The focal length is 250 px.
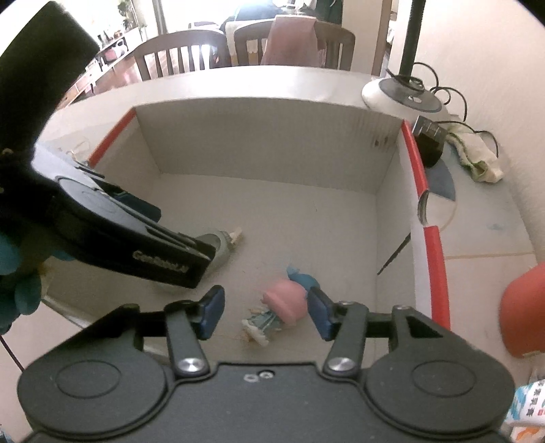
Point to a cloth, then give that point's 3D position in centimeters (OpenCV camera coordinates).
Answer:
[477,157], at (34.6, -12.6, 30.0)

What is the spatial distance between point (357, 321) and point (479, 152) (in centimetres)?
44.2

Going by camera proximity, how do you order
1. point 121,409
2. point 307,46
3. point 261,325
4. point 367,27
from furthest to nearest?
point 367,27 > point 307,46 > point 261,325 > point 121,409

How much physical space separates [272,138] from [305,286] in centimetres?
15.1

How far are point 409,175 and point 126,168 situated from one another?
0.883 feet

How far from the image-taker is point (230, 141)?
26.4cm

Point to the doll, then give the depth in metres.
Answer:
(283,307), 0.183 metres

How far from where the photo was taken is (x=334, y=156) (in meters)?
0.249

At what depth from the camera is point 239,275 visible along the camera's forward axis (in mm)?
239

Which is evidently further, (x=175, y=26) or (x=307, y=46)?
(x=175, y=26)

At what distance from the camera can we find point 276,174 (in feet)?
0.950

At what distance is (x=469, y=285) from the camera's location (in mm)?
215

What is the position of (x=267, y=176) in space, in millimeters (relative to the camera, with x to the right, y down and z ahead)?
(0, -67, 293)

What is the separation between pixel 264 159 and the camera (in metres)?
0.276

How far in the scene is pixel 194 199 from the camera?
0.289 metres

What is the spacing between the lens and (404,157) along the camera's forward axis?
19.2cm

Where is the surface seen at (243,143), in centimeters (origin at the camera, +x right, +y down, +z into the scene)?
(-2.5, -9.7, 26.2)

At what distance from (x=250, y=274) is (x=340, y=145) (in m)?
0.154

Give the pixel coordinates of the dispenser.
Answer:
(221, 249)

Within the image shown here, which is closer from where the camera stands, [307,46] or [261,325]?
[261,325]
